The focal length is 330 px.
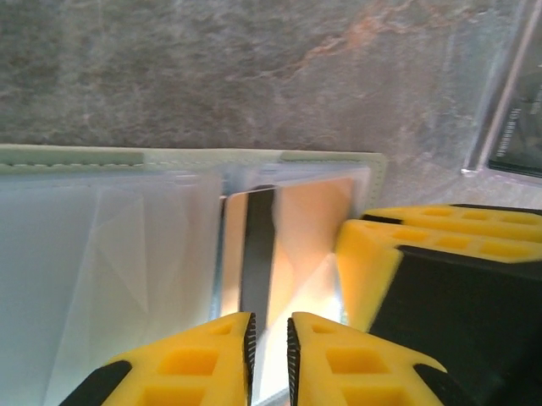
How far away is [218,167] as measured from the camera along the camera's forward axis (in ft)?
0.293

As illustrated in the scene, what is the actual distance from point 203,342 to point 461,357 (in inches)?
2.50

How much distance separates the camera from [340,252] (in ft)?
0.413

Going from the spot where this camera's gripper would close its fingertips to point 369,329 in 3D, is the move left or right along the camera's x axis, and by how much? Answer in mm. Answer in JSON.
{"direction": "right", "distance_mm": 30}

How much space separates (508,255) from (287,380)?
0.315 feet

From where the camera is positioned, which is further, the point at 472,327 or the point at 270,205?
the point at 270,205

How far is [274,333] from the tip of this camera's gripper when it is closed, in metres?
0.030

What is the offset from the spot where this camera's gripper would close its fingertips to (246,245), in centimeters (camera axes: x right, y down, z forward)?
(-0.7, -2.2, 0.6)

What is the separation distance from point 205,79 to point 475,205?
0.110 meters

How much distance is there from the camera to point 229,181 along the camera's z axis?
0.091 metres

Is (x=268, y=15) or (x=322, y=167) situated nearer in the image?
(x=268, y=15)

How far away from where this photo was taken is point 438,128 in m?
0.164

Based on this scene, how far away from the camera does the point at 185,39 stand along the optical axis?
0.246 ft

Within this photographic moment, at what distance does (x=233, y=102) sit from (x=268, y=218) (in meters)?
0.035

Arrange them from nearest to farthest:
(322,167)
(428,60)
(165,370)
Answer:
(165,370) → (322,167) → (428,60)

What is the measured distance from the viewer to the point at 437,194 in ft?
0.625

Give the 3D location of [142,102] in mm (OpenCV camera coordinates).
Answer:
(-28, -23, 74)

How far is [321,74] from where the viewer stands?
104 millimetres

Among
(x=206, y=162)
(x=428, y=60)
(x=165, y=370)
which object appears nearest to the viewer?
(x=165, y=370)

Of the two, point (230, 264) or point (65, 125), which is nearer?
point (65, 125)

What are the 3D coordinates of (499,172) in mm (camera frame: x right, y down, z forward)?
(139, -19, 198)

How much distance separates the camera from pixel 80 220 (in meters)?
0.071

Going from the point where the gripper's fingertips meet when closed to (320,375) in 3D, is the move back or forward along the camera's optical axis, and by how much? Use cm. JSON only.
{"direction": "back", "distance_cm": 3.4}

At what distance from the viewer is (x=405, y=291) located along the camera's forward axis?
89mm

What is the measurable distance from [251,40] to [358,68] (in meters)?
0.046

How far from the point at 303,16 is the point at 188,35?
1.41 inches

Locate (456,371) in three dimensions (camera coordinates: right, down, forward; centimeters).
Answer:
(4.8, 4.3, 8.4)
